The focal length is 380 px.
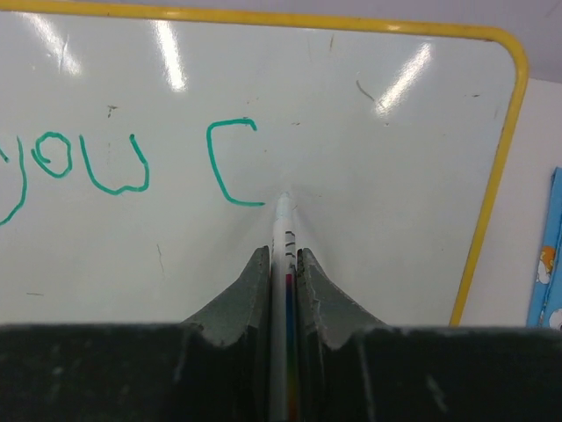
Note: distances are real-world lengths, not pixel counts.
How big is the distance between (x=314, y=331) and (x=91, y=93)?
18.5cm

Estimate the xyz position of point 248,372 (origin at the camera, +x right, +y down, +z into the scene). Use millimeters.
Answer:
(-6, 30, 69)

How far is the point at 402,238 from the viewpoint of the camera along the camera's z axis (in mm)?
223

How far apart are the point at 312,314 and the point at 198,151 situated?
0.14 meters

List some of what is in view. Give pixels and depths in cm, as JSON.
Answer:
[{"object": "marker", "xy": [282, 220], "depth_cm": 17.4}]

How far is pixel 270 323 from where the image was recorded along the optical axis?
4.42 inches

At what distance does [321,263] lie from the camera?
0.766ft

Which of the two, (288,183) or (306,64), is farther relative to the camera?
(288,183)

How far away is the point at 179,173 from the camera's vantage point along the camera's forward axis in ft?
0.70

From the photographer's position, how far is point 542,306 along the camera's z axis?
0.35 meters

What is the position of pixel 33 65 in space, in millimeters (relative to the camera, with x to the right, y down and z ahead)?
(-126, -74, 195)

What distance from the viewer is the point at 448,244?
0.22m

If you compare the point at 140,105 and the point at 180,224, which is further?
the point at 180,224

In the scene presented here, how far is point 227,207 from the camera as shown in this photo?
220 mm

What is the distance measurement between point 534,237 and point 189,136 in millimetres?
376

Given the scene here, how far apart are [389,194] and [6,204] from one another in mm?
223

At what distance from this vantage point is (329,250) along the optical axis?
22.8cm

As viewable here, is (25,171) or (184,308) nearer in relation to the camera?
(25,171)
